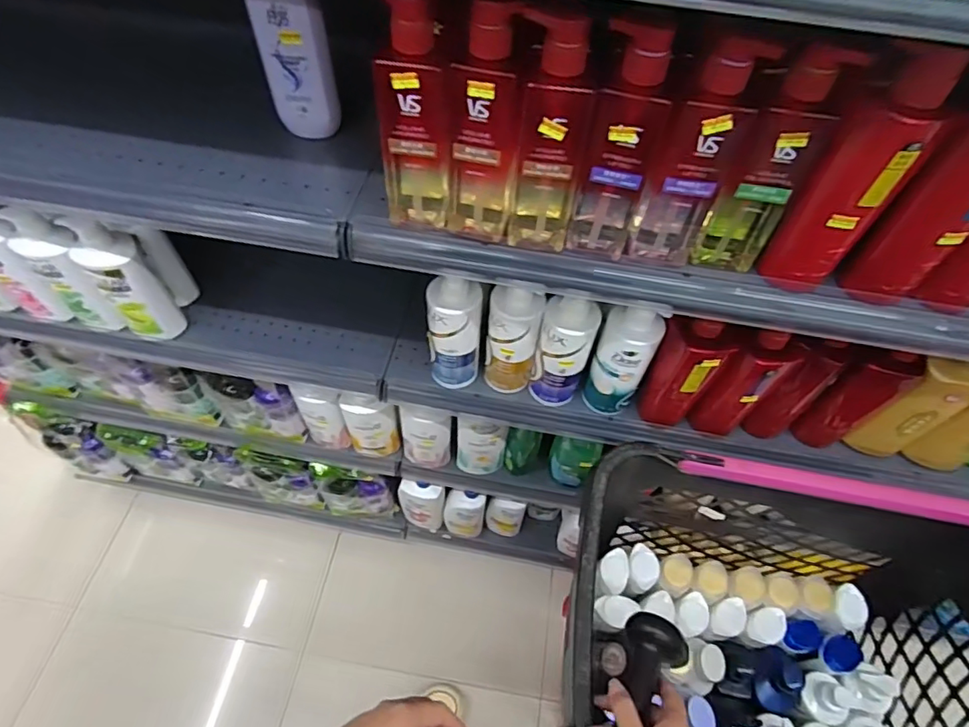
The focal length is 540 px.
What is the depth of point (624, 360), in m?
0.743
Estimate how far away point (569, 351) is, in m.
0.743
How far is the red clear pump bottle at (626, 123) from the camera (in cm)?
49.6
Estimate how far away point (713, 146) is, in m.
0.465
